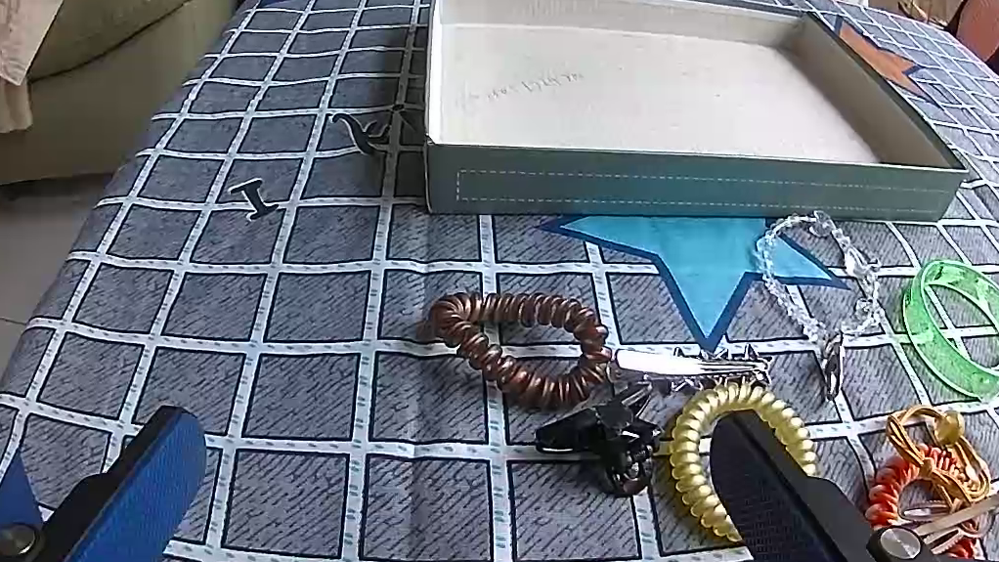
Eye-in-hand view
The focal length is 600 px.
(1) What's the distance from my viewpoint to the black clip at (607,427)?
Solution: That's 16.4 cm.
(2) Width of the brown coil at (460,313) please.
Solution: 4.8 cm wide.
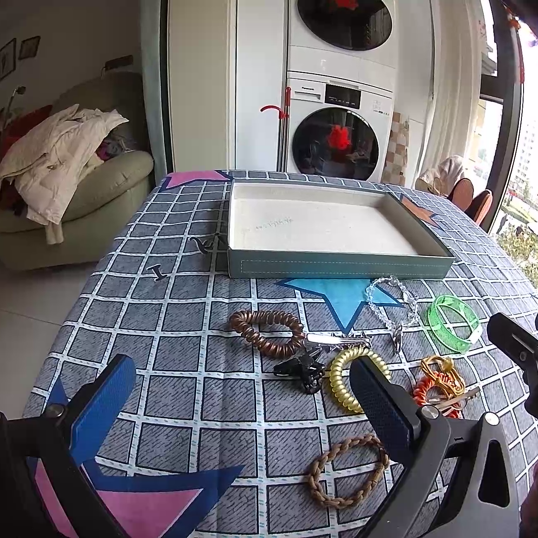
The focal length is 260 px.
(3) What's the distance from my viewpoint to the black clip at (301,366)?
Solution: That's 16.8 cm.
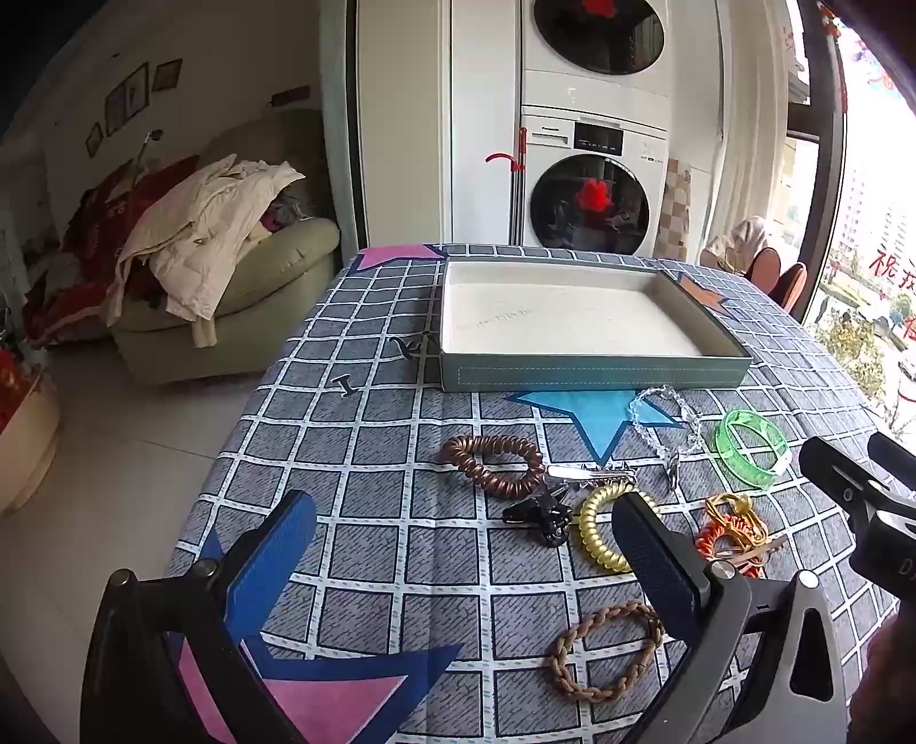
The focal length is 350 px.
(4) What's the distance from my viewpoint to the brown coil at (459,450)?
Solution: That's 20.6 cm.
